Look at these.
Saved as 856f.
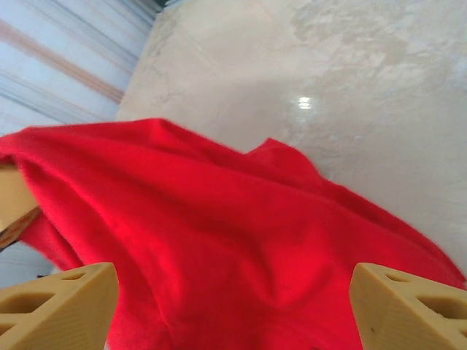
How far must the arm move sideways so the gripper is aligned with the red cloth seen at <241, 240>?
It's 4 millimetres right.

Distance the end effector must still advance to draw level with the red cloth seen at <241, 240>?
75 millimetres in the pointing direction.

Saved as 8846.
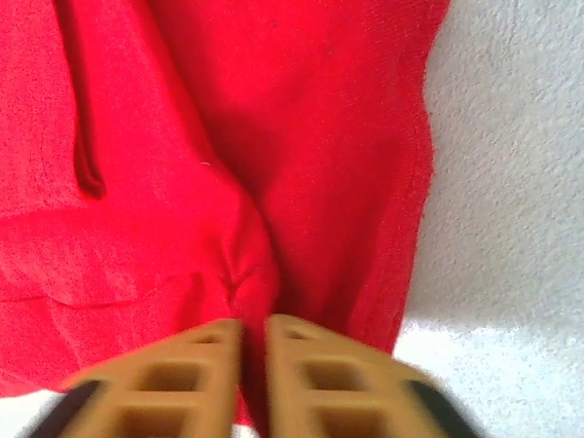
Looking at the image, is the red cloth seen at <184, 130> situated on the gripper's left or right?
That's left.

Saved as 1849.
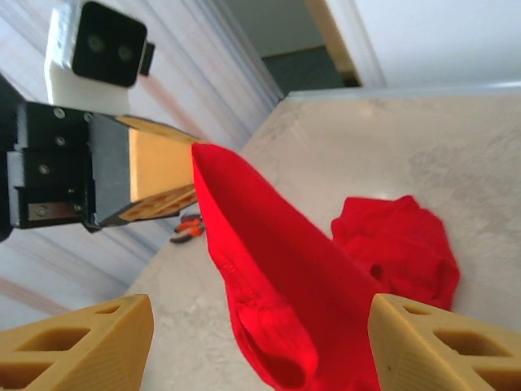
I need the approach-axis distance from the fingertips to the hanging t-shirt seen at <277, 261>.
Approximately 57 millimetres.

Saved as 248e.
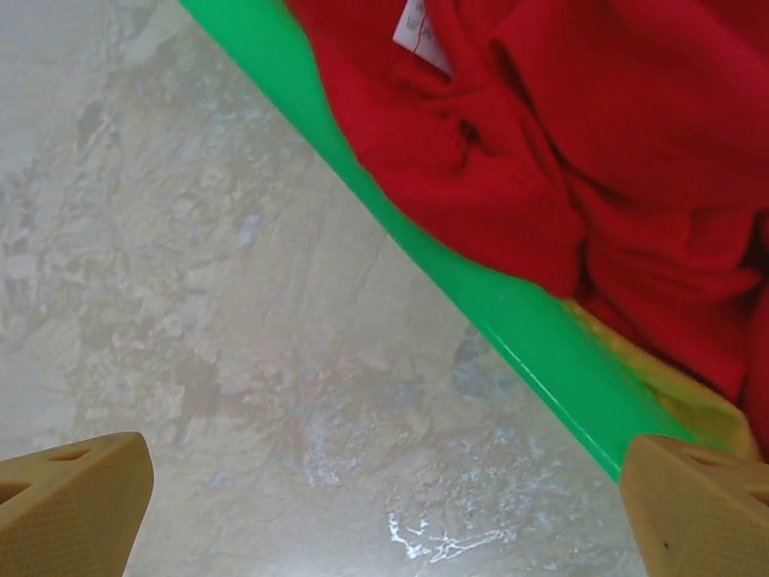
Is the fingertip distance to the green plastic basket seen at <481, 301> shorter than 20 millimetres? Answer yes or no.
no

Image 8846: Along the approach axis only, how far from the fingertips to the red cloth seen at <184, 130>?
30 millimetres more.

